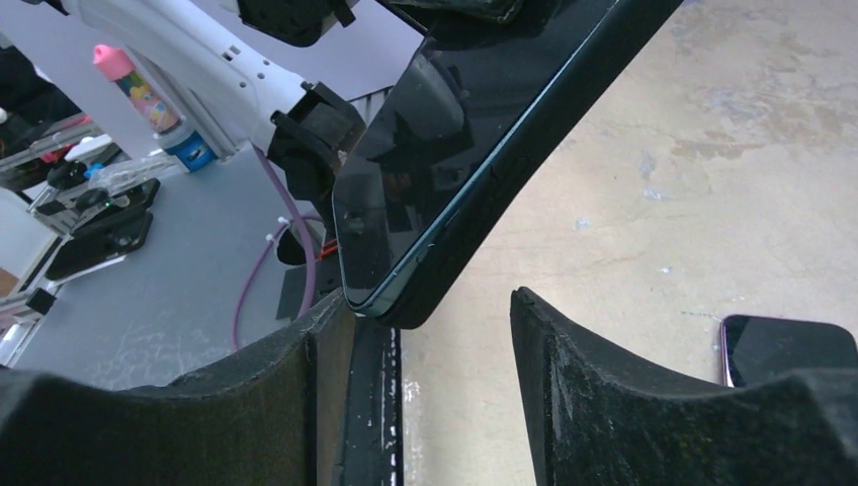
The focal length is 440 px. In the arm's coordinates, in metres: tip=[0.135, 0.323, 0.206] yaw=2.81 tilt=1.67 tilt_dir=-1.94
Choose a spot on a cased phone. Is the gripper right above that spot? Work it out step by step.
Cased phone: pixel (486, 132)
Going straight down, the gripper lands at: (432, 295)
Gap right in the picture: about 0.033 m
Gap up in the picture: about -0.003 m
Picture right, in the arm's axes = (cos(yaw), sin(yaw)) = (cos(2.81), sin(2.81)) = (-0.946, 0.326)
Picture up, in the arm's axes = (-sin(yaw), cos(yaw)) = (-0.326, -0.946)
Move = gap right * picture right + gap up * picture up = 0.033 * (-0.946, 0.326) + (-0.003) * (-0.326, -0.946) = (-0.030, 0.014) m
Target = tip + move = (0.135, 0.323) + (-0.030, 0.014) = (0.105, 0.337) m
Distance to move = sqrt((-0.030)^2 + 0.014^2) = 0.033 m
Lined up (within 0.02 m)? 0.033 >= 0.02, so no
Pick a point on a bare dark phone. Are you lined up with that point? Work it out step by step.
Bare dark phone: pixel (794, 349)
Going straight down, the gripper lands at: (432, 295)
Gap right in the picture: about 0.176 m
Gap up in the picture: about 0.052 m (measured parallel to the ground, though from here the point appears below the landing spot)
Picture right, in the arm's axes = (cos(yaw), sin(yaw)) = (cos(2.81), sin(2.81)) = (-0.946, 0.326)
Picture up, in the arm's axes = (-sin(yaw), cos(yaw)) = (-0.326, -0.946)
Move = gap right * picture right + gap up * picture up = 0.176 * (-0.946, 0.326) + 0.052 * (-0.326, -0.946) = (-0.183, 0.008) m
Target = tip + move = (0.135, 0.323) + (-0.183, 0.008) = (-0.048, 0.331) m
Distance to move = sqrt((-0.183)^2 + 0.008^2) = 0.183 m
Lined up (within 0.02 m)? 0.183 >= 0.02, so no
